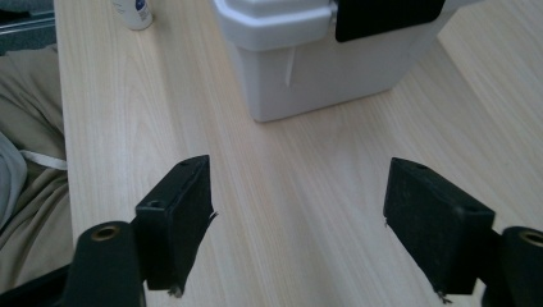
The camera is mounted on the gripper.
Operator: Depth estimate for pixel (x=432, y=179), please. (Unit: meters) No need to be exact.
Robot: Depth: 0.08 meters.
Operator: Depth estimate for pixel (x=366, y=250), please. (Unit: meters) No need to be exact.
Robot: Depth: 0.23 meters.
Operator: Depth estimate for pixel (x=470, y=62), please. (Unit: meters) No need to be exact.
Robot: Depth: 0.31 meters.
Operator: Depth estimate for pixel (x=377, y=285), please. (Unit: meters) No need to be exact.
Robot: Depth: 0.22 meters.
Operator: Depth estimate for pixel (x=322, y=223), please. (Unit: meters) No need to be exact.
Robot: Depth: 0.24 meters.
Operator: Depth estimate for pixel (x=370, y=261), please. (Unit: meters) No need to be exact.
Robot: Depth: 0.23 meters.
